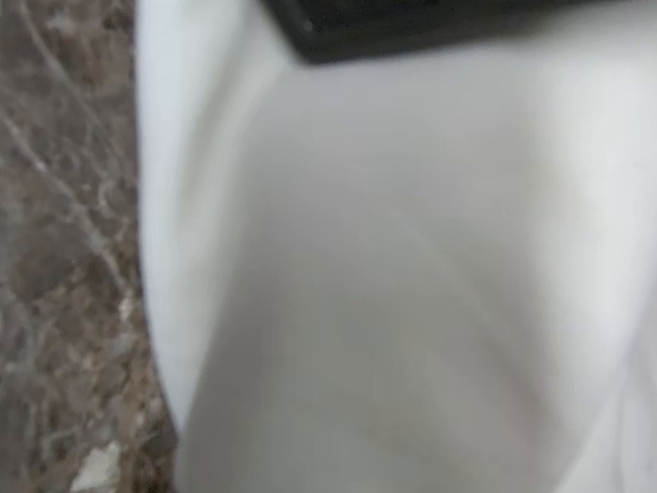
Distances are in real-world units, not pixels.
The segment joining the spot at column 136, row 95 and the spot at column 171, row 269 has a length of 26 millimetres.
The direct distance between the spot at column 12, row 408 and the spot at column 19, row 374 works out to 4 millimetres.
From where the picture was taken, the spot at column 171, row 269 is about 92 millimetres away.
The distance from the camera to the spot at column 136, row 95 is 90 millimetres.
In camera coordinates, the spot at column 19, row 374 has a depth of 85 millimetres.
